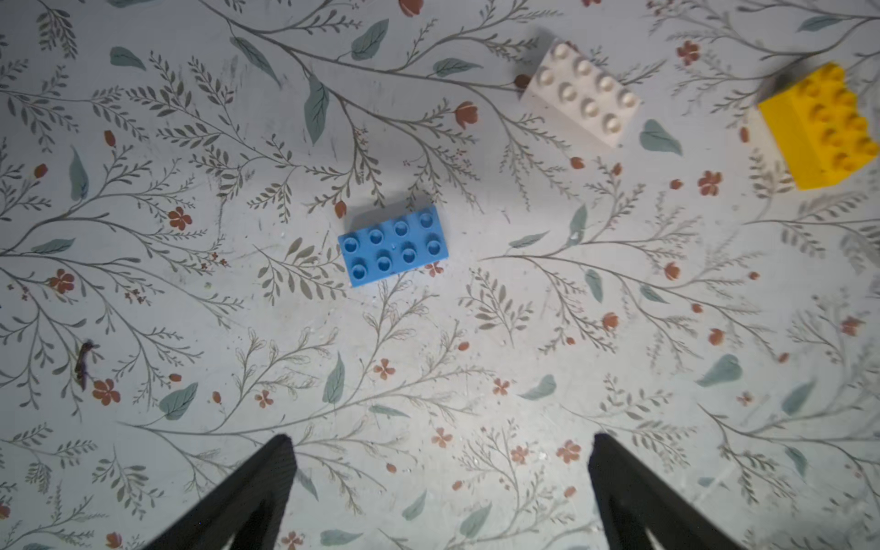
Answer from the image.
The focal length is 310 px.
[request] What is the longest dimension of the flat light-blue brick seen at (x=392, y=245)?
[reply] 0.064 m
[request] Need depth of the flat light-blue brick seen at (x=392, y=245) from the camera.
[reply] 0.193 m
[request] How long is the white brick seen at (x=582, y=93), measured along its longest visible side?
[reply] 0.064 m
